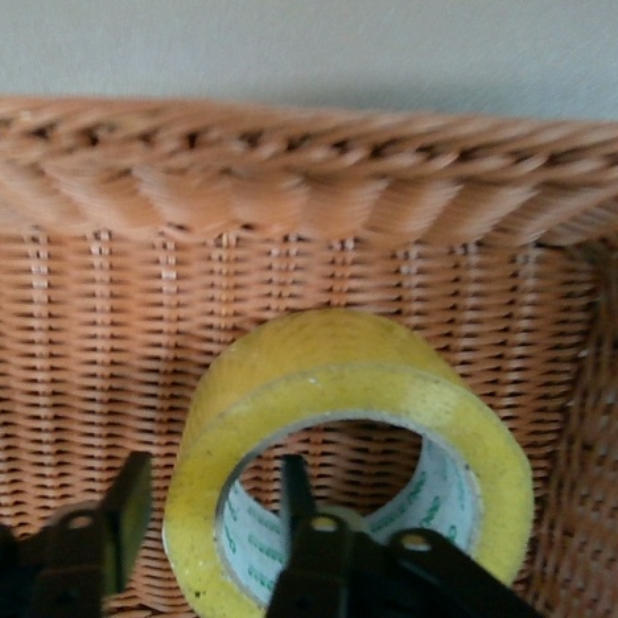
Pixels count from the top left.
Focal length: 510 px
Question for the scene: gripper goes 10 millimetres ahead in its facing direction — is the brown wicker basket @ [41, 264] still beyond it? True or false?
true
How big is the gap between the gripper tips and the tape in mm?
59 millimetres
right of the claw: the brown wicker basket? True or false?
false
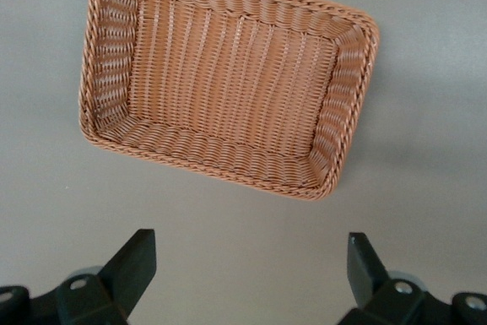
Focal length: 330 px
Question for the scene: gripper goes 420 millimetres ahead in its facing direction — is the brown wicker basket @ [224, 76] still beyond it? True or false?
false
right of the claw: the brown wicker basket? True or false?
false
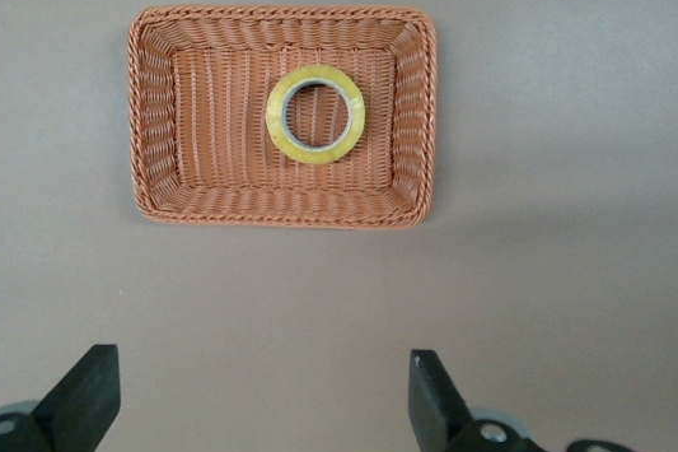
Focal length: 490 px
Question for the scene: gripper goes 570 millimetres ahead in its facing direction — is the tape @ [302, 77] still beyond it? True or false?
false
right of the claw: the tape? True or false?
true
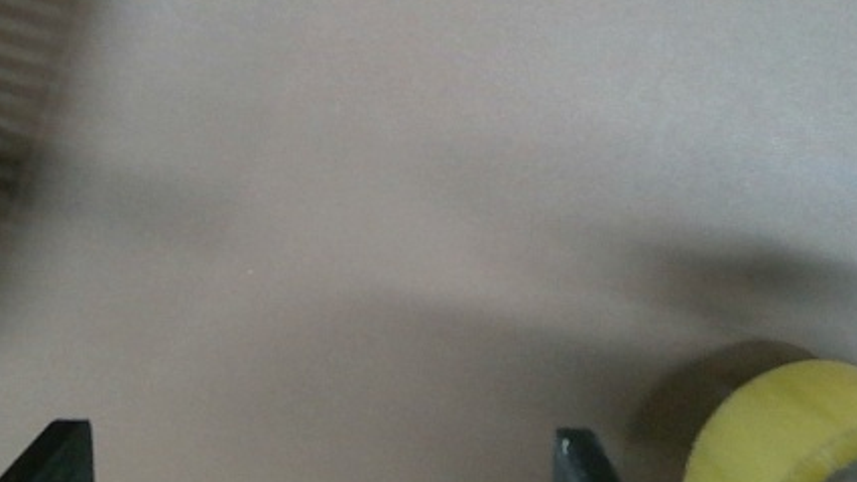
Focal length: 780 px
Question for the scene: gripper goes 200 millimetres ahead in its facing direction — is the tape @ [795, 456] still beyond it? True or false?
false
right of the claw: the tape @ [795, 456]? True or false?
true
